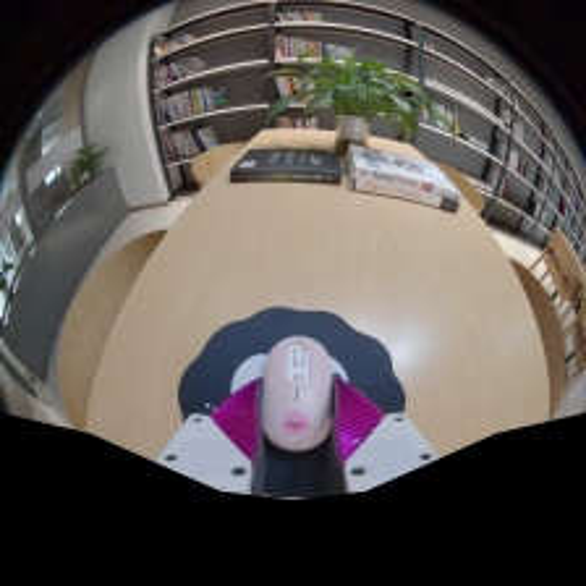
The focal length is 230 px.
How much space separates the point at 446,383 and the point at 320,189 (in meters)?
0.407

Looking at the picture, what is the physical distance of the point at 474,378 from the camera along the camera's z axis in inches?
7.60

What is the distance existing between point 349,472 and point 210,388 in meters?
0.171

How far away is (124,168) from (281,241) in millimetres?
2376

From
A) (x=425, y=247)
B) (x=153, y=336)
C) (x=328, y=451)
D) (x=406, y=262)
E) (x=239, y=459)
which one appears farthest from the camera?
(x=425, y=247)

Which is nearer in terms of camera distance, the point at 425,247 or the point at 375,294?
the point at 375,294

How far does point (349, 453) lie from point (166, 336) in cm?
23.7

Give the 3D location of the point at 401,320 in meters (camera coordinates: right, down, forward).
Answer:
(0.127, 0.033, 0.248)

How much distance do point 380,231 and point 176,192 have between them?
2.419 meters

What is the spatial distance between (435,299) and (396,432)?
240 mm

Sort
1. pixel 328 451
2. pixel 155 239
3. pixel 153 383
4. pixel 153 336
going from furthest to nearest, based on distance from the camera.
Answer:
pixel 155 239 → pixel 153 336 → pixel 153 383 → pixel 328 451

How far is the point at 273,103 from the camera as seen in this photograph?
4.161 feet

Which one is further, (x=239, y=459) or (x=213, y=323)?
(x=213, y=323)

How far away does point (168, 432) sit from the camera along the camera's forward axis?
0.550 feet

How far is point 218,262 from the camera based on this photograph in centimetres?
30.6

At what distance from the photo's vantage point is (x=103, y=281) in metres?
0.340

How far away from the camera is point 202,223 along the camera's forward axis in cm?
36.8

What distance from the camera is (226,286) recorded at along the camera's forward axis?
0.280 m

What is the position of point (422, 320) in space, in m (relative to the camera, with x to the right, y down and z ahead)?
(0.157, 0.034, 0.247)

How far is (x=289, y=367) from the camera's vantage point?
14.8 cm

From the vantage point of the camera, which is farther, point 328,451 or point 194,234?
point 194,234

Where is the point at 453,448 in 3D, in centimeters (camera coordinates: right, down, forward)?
(16.9, 16.5, 14.6)

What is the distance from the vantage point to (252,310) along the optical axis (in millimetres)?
258
